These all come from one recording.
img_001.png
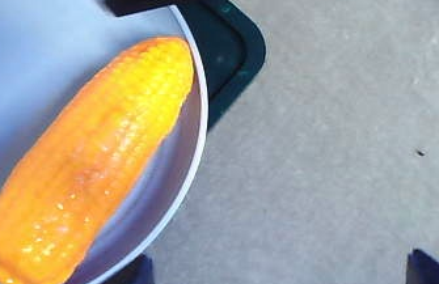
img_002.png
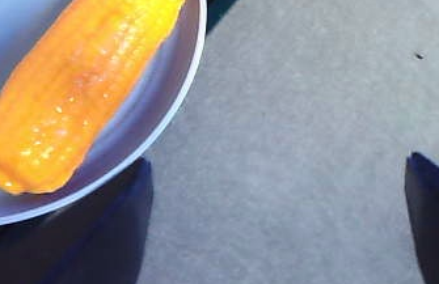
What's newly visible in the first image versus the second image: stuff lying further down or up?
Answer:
Up.
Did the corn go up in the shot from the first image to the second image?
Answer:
Yes.
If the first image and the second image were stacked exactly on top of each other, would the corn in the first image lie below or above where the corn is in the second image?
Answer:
Below.
